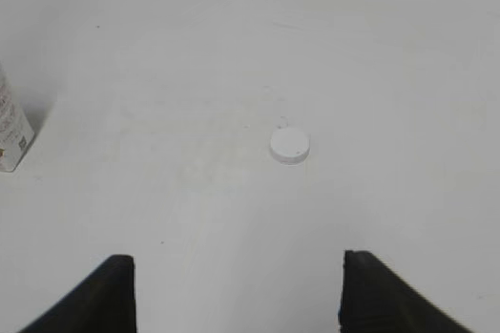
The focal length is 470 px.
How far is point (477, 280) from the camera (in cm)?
38.4
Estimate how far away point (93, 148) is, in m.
0.46
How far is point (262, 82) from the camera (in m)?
0.52
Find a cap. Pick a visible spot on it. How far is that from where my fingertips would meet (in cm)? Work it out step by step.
Where the fingertips would meet: at (240, 288), depth: about 12.1 cm
Cap: at (289, 145), depth: about 46.0 cm
Forward = object depth - fingertip depth = 46.0 - 12.1 = 33.9 cm
Right of the fingertips: about 4.6 cm
Down from the fingertips: about -7.0 cm
Distance = sqrt(forward^2 + right^2 + down^2) = sqrt(33.9^2 + 4.6^2 + (-7.0)^2) = 34.9 cm
